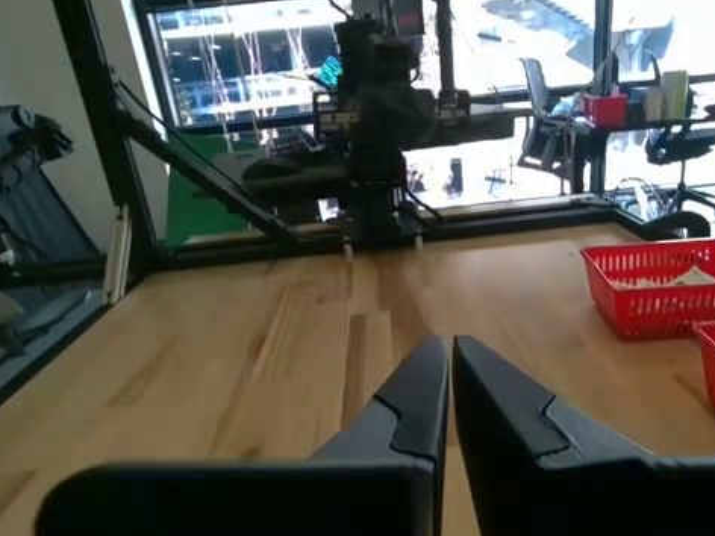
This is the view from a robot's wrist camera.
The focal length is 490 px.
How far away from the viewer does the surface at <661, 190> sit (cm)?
Roughly 271.7 cm

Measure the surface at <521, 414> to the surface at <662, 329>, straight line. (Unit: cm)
Roughly 42.2 cm

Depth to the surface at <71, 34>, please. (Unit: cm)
Roughly 67.0 cm

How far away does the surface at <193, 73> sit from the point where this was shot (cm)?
Roughly 292.7 cm

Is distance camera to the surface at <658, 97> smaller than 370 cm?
Yes

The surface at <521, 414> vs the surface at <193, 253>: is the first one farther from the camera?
No

